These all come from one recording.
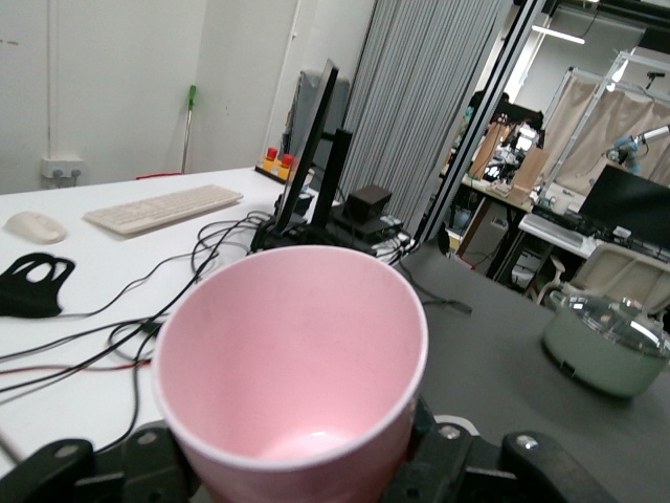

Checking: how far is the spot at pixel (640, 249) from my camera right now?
Approximately 93.1 in

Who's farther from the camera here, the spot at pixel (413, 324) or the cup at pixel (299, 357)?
The cup at pixel (299, 357)

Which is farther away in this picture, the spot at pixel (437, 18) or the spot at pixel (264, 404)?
The spot at pixel (437, 18)

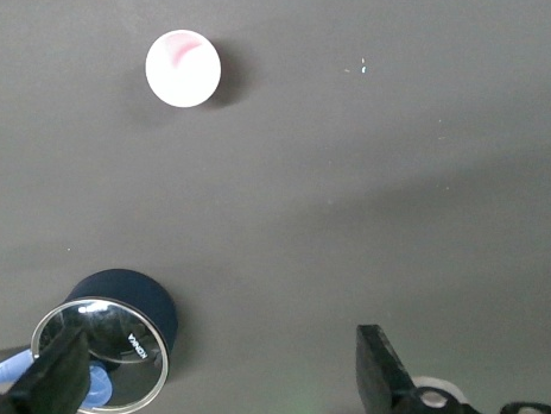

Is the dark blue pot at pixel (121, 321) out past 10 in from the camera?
Yes

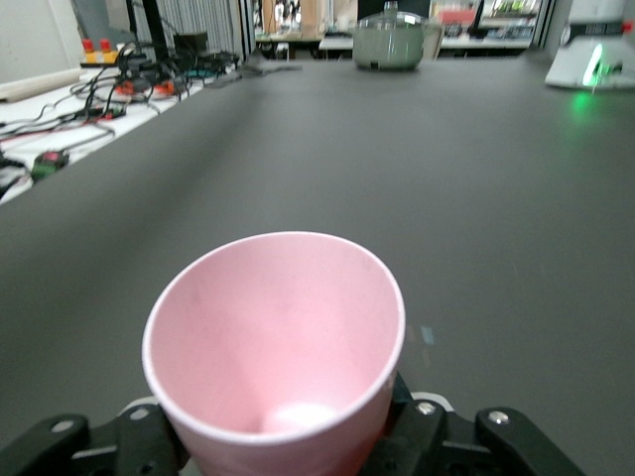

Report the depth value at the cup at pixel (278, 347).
Approximately 6.2 in

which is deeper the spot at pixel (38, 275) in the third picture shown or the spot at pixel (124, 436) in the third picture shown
The spot at pixel (38, 275) in the third picture shown

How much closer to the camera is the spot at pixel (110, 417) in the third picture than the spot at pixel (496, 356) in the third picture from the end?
28.7 in

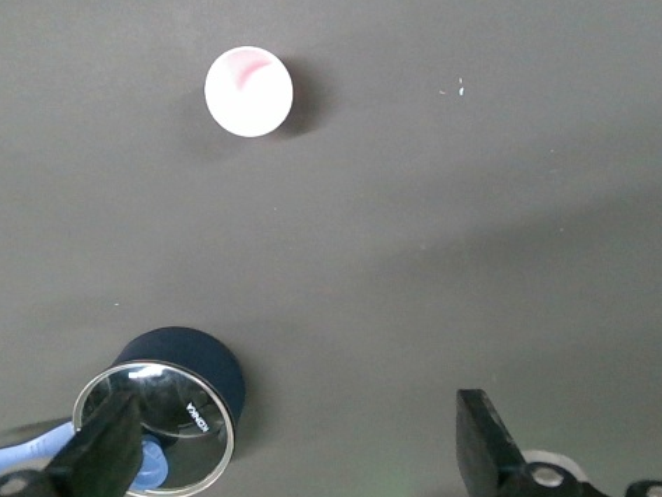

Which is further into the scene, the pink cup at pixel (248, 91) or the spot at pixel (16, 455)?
The spot at pixel (16, 455)

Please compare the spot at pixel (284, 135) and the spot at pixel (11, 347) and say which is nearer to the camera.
The spot at pixel (284, 135)

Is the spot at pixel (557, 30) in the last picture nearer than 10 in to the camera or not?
No

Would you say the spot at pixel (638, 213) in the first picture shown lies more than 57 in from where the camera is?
Yes

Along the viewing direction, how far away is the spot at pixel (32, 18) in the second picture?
Approximately 20.0 in

